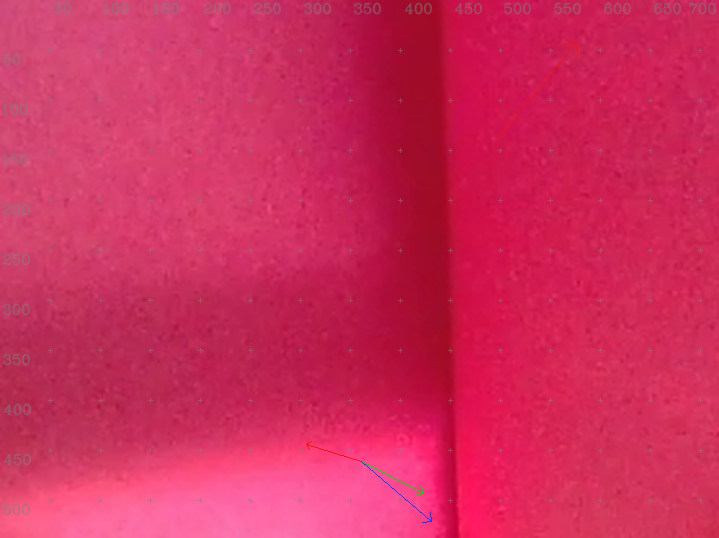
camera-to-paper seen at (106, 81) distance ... 70 millimeters.
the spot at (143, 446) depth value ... 81 millimeters.
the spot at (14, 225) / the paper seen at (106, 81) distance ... 12 millimeters.
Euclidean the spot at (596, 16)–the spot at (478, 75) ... 12 millimeters.
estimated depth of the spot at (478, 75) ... 87 millimeters.
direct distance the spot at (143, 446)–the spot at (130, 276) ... 15 millimeters.
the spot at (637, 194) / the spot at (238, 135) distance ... 32 millimeters.
